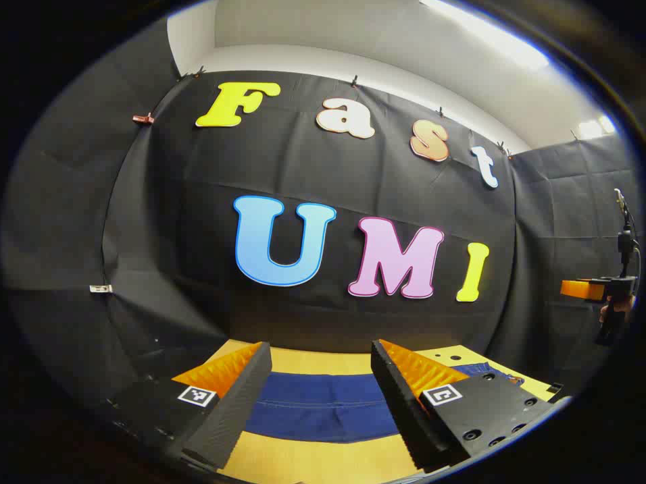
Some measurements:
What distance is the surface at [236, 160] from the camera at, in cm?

70

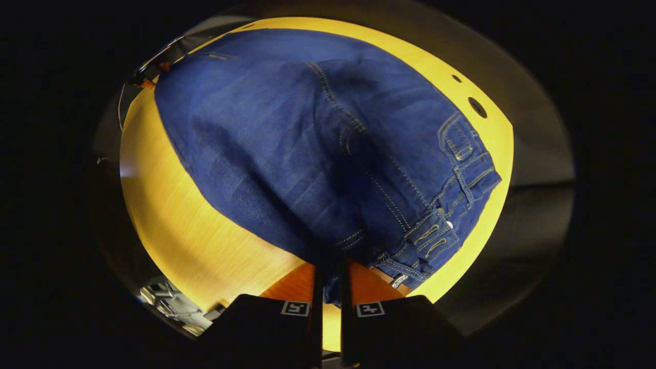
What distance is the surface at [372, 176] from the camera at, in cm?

14

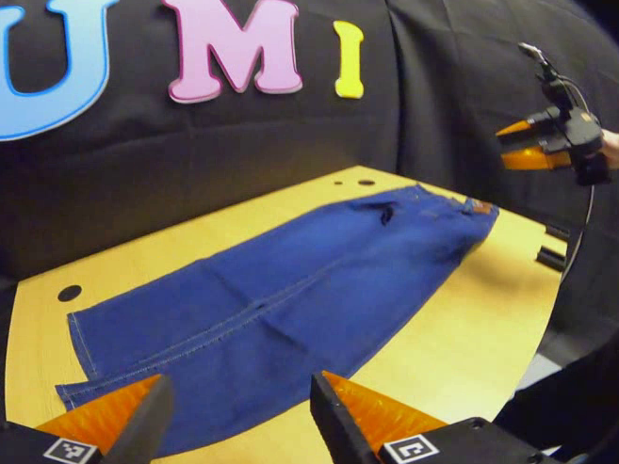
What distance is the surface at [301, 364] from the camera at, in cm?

31

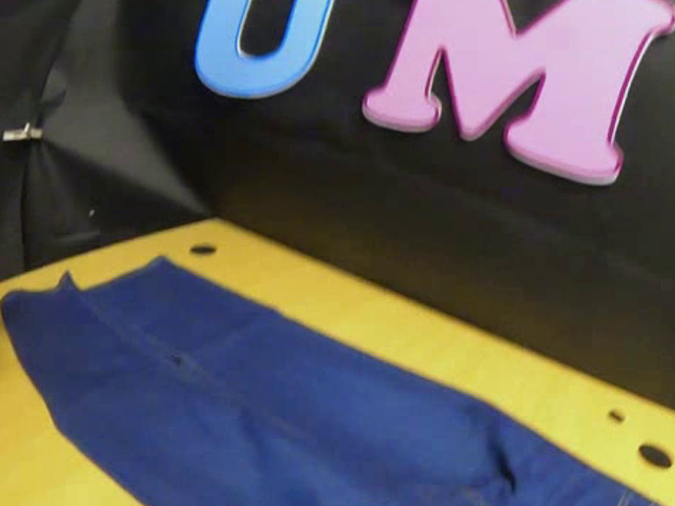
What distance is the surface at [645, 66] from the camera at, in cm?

40

